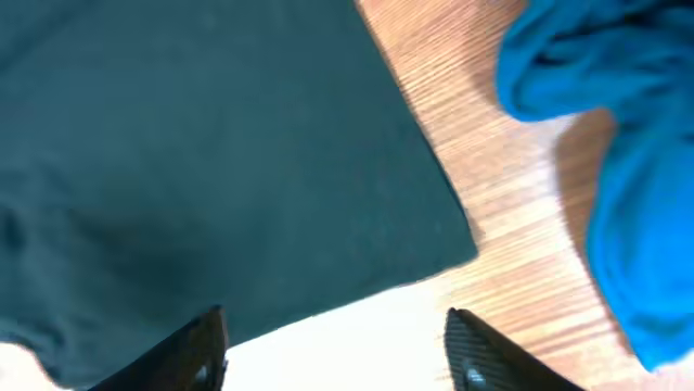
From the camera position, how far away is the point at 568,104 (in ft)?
0.75

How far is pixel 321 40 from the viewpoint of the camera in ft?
0.84

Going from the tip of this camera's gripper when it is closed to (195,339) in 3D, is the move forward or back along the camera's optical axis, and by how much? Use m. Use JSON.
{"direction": "back", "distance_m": 0.022}

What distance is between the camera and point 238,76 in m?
0.27

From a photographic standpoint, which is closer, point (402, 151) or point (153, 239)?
point (402, 151)

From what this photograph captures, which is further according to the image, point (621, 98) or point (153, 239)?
point (153, 239)

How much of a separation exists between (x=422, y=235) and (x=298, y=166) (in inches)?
4.75

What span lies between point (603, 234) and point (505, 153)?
97mm

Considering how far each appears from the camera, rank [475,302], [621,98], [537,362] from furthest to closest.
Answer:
[475,302], [621,98], [537,362]

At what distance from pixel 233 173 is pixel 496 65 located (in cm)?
22.4

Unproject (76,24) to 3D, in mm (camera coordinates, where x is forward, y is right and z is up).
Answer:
(276, -212, 134)

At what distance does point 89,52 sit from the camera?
28.3 centimetres

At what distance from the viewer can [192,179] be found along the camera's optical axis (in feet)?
1.04

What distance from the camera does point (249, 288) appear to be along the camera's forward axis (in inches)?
13.92

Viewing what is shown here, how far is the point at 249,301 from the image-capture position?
361mm

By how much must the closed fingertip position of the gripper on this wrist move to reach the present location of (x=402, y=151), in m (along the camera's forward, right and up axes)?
(0.183, 0.047, 0.069)

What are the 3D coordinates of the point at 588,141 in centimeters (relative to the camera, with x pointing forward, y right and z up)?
(25.4, 17.8, 3.8)

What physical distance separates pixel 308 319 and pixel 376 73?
247 millimetres

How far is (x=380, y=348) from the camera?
1.181 feet

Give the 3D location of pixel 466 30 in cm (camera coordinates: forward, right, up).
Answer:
(23.9, 8.4, 11.2)

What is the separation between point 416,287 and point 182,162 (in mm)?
240

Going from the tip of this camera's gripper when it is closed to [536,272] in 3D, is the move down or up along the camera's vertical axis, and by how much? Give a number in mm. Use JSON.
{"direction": "down", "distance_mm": 32}

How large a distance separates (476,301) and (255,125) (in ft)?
0.82

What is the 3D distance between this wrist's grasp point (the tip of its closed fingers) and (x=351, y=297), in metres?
0.25

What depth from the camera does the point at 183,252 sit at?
0.35 meters

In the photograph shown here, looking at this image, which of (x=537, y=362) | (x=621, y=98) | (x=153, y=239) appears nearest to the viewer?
(x=537, y=362)

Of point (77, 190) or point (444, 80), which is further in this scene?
point (77, 190)
